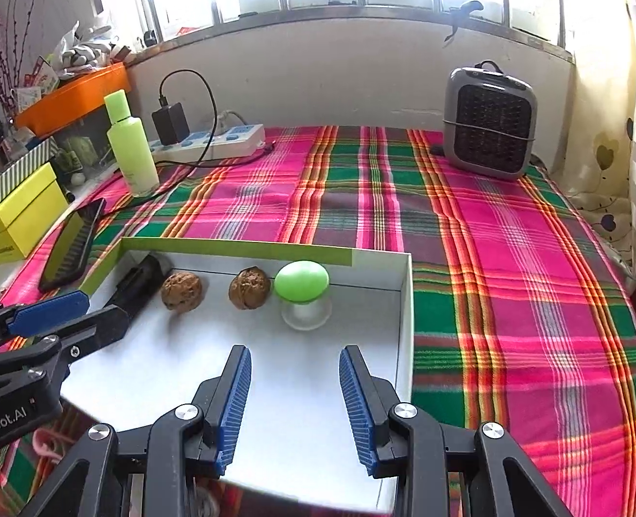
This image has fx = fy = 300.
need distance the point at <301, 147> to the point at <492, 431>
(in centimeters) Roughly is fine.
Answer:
Best guess: 42 centimeters.
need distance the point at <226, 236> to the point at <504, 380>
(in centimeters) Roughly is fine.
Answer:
Best guess: 25 centimeters.
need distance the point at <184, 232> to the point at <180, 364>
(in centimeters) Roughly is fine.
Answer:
Best guess: 15 centimeters.
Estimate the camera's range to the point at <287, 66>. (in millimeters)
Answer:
487 millimeters from the camera.
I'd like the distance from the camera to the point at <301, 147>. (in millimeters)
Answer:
415 millimeters from the camera.
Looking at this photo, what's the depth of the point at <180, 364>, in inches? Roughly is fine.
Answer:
Roughly 7 inches.
